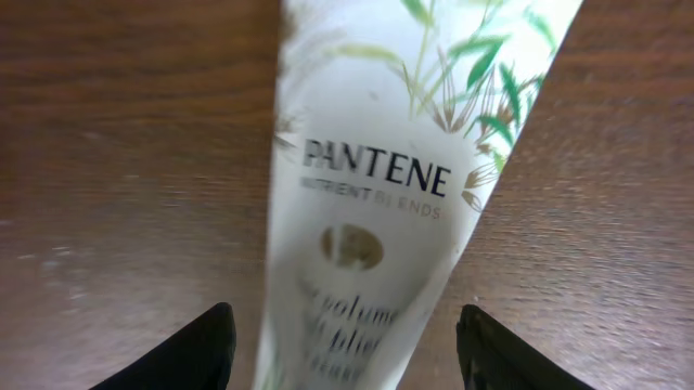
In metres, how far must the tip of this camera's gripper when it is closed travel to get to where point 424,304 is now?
0.03

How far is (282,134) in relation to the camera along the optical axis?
0.10 meters

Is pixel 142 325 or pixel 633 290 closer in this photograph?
pixel 633 290

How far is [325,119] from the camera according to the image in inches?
3.96

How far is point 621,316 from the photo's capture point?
106mm

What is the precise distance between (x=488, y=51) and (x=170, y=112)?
3.88 inches

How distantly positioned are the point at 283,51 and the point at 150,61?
45mm

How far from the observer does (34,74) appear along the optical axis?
0.381 ft

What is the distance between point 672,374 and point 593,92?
0.09 meters

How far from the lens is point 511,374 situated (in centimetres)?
6.5

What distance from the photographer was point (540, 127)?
10.1 cm

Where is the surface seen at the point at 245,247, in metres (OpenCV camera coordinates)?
(-0.033, 0.018, 0.117)

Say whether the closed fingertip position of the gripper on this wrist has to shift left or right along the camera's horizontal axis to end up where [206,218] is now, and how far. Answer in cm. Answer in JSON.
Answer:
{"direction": "left", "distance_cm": 4.5}

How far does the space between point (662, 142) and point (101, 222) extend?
0.18 metres

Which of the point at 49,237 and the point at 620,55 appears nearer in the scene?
the point at 620,55

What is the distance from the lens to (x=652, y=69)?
0.10 m

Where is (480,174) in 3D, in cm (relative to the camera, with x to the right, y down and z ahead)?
(4.1, -0.6, 10.4)

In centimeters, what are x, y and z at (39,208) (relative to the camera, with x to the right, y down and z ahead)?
(-10.8, 0.5, 12.3)

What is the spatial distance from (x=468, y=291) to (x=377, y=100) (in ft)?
0.21

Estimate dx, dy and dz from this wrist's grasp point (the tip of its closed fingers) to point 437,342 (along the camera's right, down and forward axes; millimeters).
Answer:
(31, 14, 19)

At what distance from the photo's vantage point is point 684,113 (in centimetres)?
9.6

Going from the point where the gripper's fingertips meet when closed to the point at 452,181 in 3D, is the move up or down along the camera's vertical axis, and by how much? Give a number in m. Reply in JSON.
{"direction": "up", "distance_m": 0.039}

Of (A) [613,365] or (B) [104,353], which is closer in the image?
(A) [613,365]

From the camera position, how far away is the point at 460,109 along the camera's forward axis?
103mm
